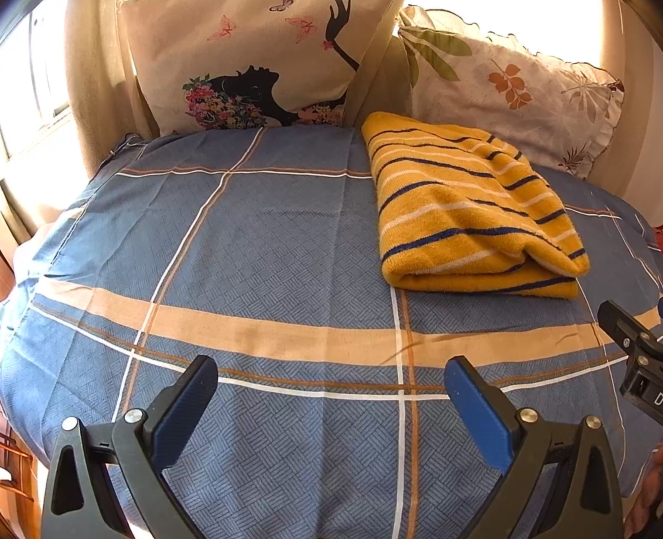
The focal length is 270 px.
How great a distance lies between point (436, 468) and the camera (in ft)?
0.341

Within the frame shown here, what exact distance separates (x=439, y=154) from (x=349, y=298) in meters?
0.161

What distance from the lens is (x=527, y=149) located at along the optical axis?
1.182 feet

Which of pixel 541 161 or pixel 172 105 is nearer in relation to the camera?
pixel 172 105

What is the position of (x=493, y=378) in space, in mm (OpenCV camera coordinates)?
(104, 69, 139)

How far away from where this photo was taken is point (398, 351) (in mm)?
154

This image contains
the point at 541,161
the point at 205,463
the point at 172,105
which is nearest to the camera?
the point at 205,463

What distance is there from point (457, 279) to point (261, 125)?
0.367m

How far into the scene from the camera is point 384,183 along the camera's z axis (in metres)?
0.204

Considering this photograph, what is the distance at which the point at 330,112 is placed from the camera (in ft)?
1.261

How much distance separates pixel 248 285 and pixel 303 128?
29.9 cm

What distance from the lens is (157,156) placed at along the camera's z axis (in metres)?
0.320

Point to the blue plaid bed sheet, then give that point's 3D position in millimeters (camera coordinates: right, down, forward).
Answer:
(255,256), at (-61, -11, 210)

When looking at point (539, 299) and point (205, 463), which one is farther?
point (539, 299)

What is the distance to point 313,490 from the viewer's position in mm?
100

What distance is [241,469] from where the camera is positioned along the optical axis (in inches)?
4.20

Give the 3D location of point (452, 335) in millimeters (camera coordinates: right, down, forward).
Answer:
(80, 43, 161)

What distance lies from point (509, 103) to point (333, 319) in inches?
17.10
